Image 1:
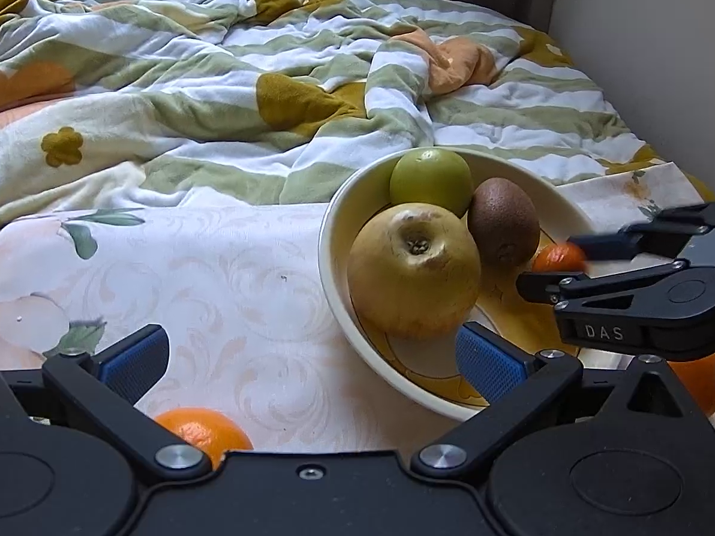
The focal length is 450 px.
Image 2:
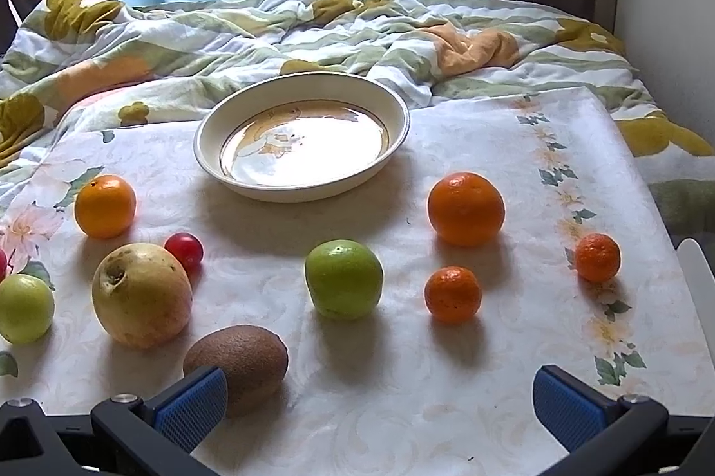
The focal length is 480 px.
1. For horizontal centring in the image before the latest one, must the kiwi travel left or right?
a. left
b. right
a.
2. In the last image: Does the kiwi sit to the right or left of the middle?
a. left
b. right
a.
